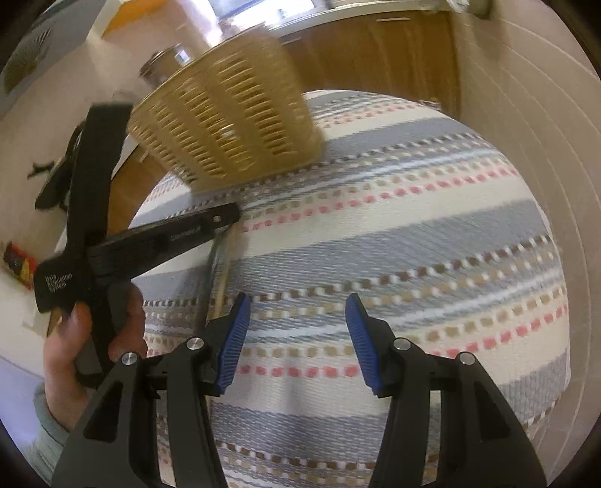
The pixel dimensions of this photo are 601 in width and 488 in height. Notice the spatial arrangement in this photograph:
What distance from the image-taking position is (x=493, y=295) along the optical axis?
108 mm

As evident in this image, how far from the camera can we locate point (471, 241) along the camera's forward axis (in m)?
0.13

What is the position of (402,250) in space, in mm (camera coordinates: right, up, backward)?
(71, -4, -149)

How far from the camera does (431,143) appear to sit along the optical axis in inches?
7.07

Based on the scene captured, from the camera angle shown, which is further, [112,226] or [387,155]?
[112,226]

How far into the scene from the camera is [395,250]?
151mm

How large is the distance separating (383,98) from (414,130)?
0.272 feet

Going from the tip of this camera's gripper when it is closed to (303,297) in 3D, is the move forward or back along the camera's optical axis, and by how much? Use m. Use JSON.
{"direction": "forward", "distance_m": 0.032}

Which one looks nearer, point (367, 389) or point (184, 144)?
point (367, 389)

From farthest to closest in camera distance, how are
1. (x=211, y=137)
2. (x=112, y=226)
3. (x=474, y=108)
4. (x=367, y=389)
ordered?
(x=474, y=108) → (x=112, y=226) → (x=211, y=137) → (x=367, y=389)

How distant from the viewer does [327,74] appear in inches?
35.87

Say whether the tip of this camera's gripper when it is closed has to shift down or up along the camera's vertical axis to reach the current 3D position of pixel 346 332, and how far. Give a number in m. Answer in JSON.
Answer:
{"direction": "down", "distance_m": 0.019}

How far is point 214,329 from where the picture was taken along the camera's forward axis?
0.08 meters

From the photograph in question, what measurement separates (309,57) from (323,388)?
48.07 inches

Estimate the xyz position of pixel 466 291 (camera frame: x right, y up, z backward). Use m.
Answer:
(0.106, -0.030, -0.118)

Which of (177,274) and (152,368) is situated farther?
(177,274)

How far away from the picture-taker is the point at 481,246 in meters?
0.12

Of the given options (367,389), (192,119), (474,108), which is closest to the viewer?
(367,389)

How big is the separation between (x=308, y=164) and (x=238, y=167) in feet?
0.24

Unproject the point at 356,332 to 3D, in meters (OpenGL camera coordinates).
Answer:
(0.026, -0.041, -0.100)

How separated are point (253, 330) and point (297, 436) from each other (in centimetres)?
8.6

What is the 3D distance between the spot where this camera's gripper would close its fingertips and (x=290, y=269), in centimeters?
5.0

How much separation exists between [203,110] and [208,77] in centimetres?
3.4

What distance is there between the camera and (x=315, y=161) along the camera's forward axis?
0.22 m

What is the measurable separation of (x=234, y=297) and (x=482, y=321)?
0.606ft

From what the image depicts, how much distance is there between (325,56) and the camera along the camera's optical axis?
820mm

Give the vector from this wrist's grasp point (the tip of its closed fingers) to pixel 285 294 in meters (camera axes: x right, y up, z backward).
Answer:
(-0.012, 0.000, -0.038)
